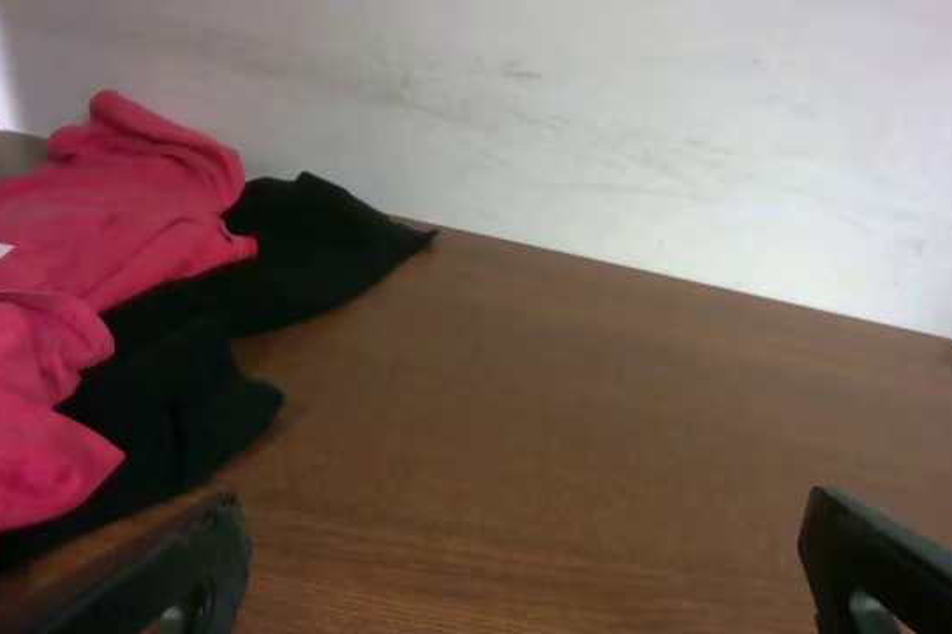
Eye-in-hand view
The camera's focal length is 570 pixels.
Q1. What's the approach distance from the fingertips to the black garment located at (226, 328)? Answer in cm.
A1. Around 25.4cm

Q2. Tell me whether the jaws would still fall short of the T-shirt located at (71, 247) once pushed 40cm along their axis. Return a boolean.
A2. False

Q3. Is the gripper more to the left than the black garment located at (226, 328) is? Return a boolean.
A3. False

